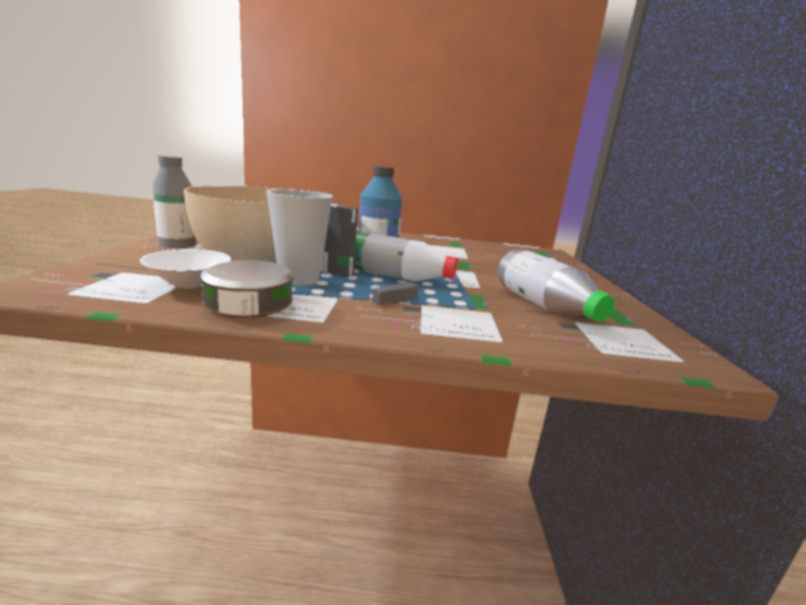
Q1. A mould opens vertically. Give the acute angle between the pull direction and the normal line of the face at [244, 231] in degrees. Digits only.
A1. 80

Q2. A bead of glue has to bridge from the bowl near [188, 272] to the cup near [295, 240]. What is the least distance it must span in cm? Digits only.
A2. 5

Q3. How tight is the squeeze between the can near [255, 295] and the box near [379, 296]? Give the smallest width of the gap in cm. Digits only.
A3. 9

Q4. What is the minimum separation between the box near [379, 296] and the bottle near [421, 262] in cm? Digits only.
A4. 4

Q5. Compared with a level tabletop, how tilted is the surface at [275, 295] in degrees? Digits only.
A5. 90

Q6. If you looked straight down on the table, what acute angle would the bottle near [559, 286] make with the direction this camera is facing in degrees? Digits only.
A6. 25

